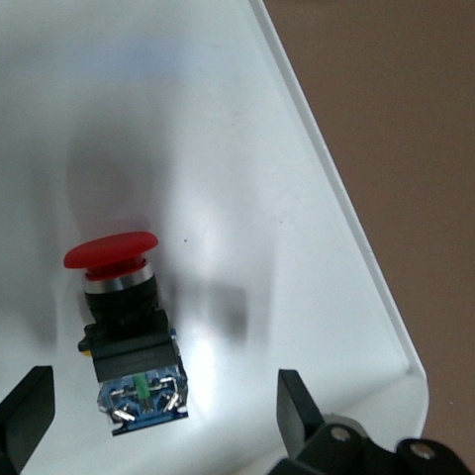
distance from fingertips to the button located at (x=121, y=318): 34 mm
